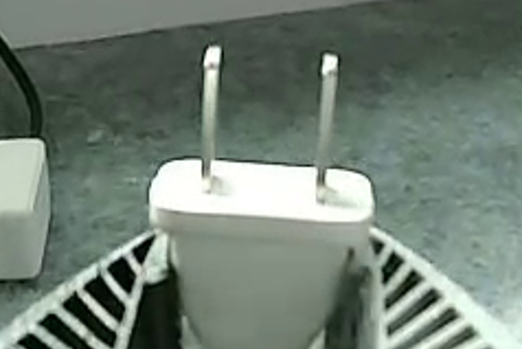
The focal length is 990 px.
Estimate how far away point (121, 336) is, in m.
0.106
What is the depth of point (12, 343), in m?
0.101
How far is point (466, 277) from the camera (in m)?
0.366
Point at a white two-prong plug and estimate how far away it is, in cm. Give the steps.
Position in the image: (266, 238)
Edge pixels: (178, 282), (370, 235)
Span in pixels = √((370 - 178)² + (282 - 235)²) = 198 px
True span ≈ 2.4 cm
Distance = focal length · true span / span in pixels = 990 · 2.4 / 198 = 12.0 cm
